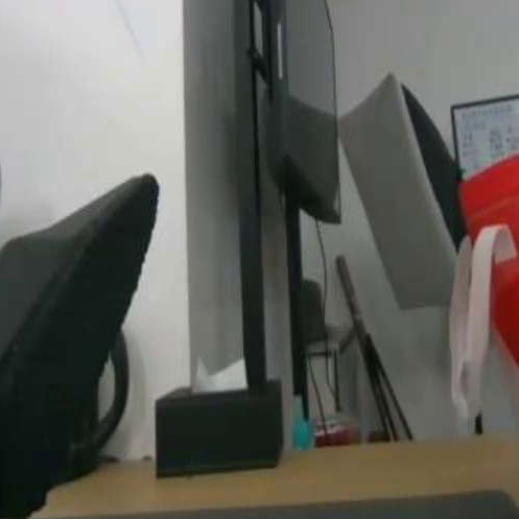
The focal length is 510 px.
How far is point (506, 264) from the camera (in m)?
0.381
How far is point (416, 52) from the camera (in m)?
3.515
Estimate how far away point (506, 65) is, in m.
3.389
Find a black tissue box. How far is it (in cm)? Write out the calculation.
Pixel: (208, 432)
Endpoints: (156, 433), (282, 424)
Span in the image = sqrt((282 - 156)^2 + (433 - 424)^2) = 126 px
Real span: about 20.9 cm
Depth = focal length * real span / span in the image = 510 * 20.9 / 126 = 84.6 cm
